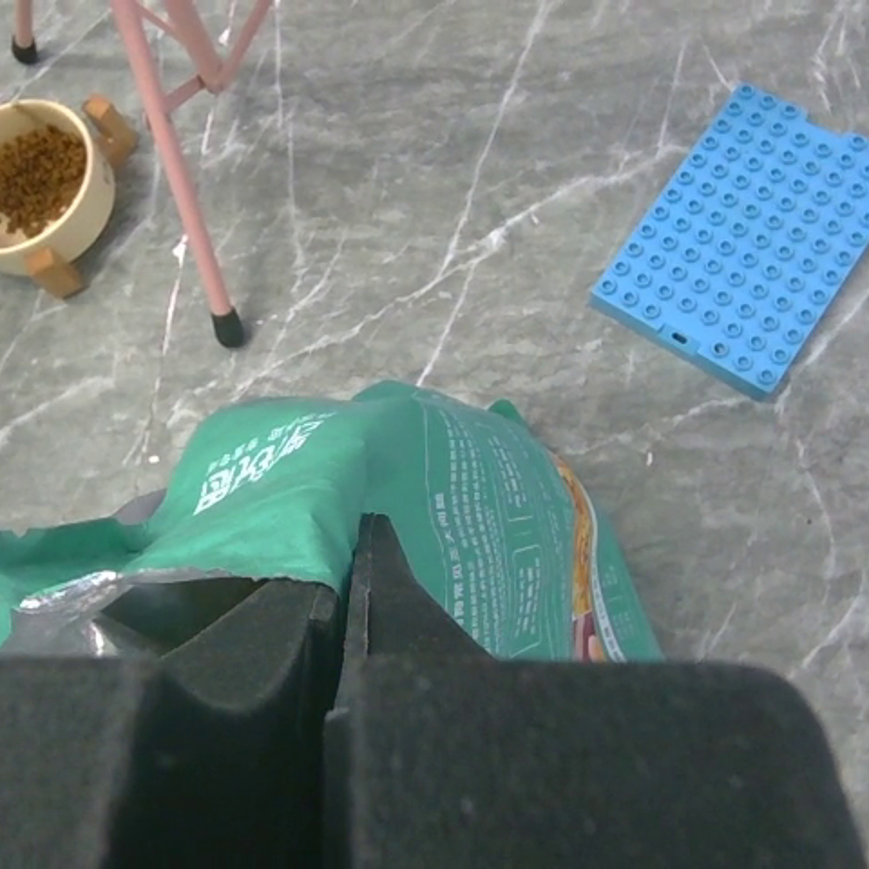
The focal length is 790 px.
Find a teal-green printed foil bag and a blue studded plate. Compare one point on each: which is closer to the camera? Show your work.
Teal-green printed foil bag: at (294, 462), depth ≈ 14.6 cm
Blue studded plate: at (725, 276), depth ≈ 50.3 cm
Depths: 14.6 < 50.3
Closer: teal-green printed foil bag
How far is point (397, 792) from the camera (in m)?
0.030
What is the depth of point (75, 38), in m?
0.665
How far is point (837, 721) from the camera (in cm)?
43.9
